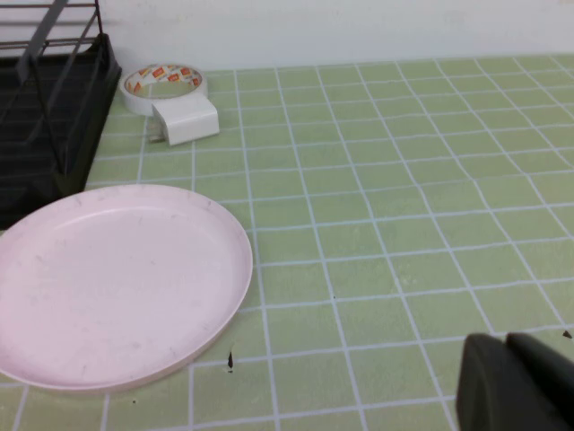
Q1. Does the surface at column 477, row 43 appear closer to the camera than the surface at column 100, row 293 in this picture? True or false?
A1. False.

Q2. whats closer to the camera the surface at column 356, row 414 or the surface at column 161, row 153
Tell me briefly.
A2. Going with the surface at column 356, row 414.

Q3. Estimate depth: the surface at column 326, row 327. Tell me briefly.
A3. About 358 mm from the camera.

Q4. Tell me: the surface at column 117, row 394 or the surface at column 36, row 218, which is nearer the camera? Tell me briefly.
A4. The surface at column 117, row 394 sits closer.

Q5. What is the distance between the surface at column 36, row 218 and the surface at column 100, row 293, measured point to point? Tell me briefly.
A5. 85 mm

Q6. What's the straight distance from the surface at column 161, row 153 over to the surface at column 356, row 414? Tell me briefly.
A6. Around 309 mm, point to point.

